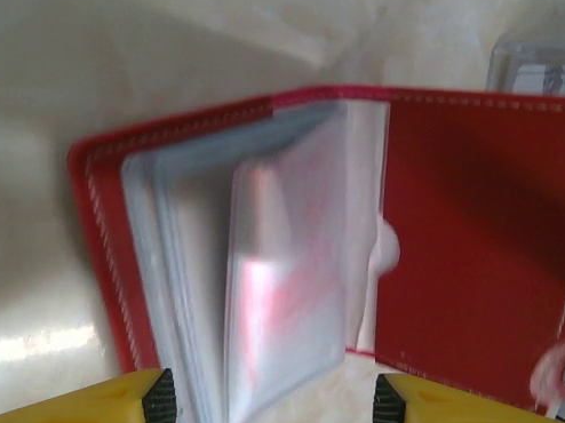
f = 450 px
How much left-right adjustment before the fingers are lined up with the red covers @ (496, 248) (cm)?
Right by 6.3 centimetres.
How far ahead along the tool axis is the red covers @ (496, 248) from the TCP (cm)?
4.3 centimetres.
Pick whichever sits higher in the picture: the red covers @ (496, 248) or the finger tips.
The red covers @ (496, 248).
